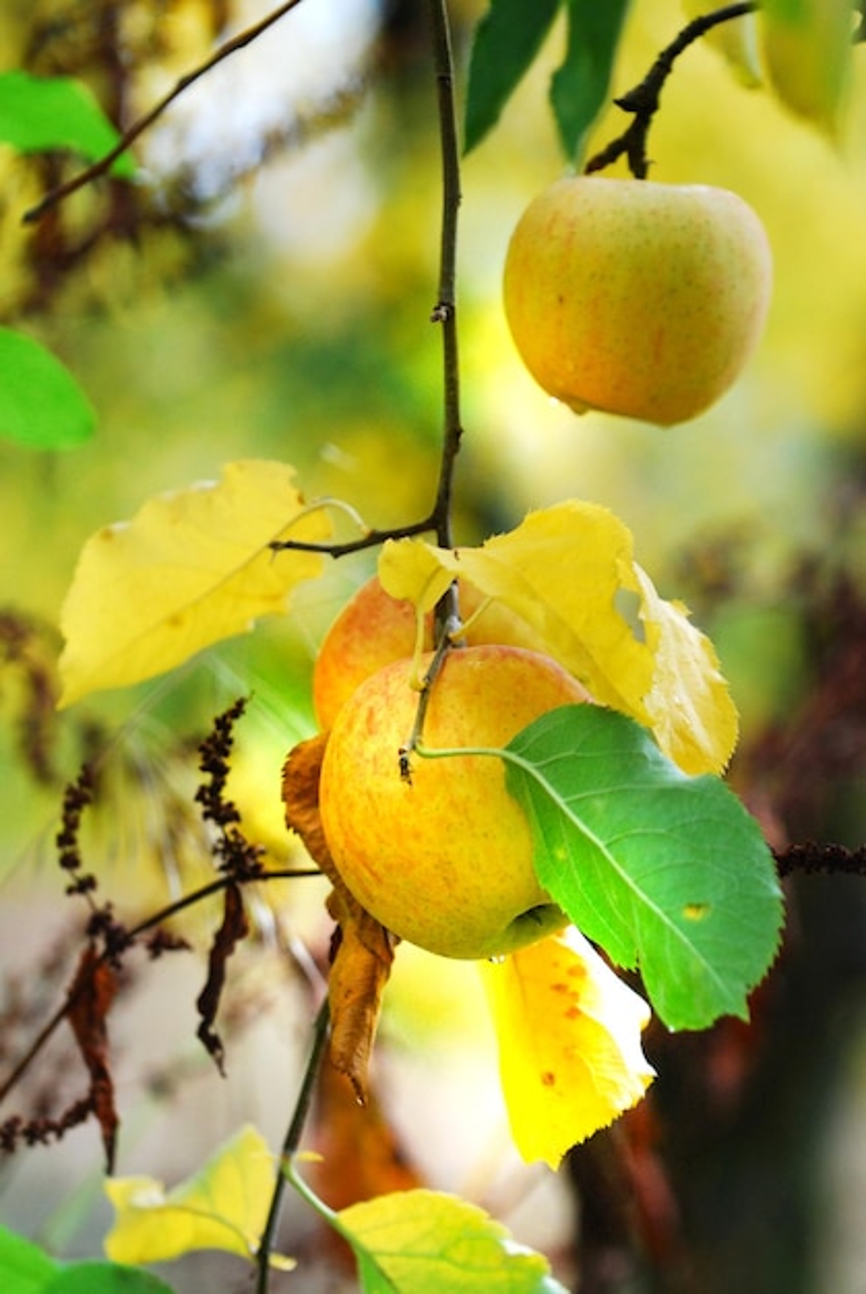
[request] wondering how long the ripe apple at (443, 807) is
[reply] 6.7 cm
[request] What does the yellow leaf at (594, 621) measure lengthwise?
[reply] 8.5 cm
[request] I'd like the real length of the green leaf at (650, 863), please.
[reply] 7.4 cm
[request] Sanity check: how long is the thin twig at (360, 542) really?
[reply] 4.0 cm
